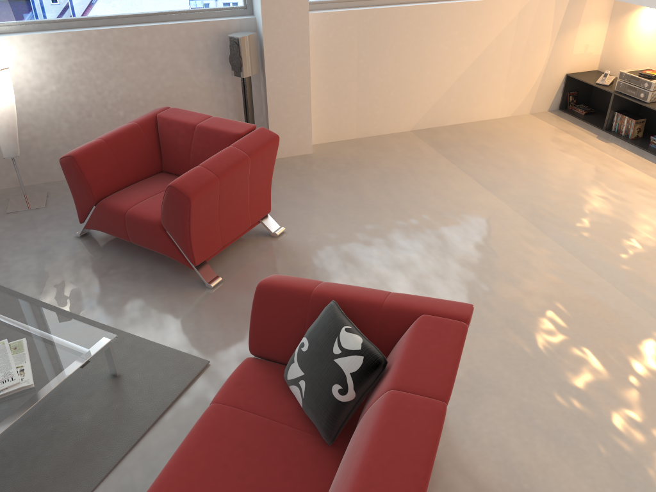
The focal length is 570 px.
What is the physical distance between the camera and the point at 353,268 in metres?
3.73

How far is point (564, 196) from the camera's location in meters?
4.55

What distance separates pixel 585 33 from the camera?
19.4 ft

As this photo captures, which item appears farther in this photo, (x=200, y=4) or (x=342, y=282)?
(x=200, y=4)

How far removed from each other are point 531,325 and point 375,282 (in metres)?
0.96

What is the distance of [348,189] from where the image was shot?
470 centimetres

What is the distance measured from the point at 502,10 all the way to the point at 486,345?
3.76 meters

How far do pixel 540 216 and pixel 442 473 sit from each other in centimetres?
247

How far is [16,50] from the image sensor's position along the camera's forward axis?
4.29 m

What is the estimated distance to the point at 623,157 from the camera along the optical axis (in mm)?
5202

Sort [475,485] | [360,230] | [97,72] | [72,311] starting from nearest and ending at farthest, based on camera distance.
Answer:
[475,485] → [72,311] → [360,230] → [97,72]

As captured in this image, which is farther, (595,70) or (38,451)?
(595,70)

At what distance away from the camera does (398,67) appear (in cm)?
541

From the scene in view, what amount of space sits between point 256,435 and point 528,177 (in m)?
3.61

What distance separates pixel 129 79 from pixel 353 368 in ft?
11.8

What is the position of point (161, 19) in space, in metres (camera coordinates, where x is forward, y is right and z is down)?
(4.60, -1.35, -1.84)

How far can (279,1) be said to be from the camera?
4.55m

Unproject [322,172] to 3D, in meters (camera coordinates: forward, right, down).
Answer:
(4.98, -0.05, -0.64)

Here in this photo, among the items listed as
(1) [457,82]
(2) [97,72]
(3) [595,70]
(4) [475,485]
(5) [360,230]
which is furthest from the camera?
(3) [595,70]

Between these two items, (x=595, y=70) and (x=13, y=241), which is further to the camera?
(x=595, y=70)

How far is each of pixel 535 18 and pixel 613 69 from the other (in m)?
1.10

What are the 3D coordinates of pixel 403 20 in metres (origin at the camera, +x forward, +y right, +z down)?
(5.18, 0.69, -2.06)

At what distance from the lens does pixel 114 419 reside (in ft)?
8.79
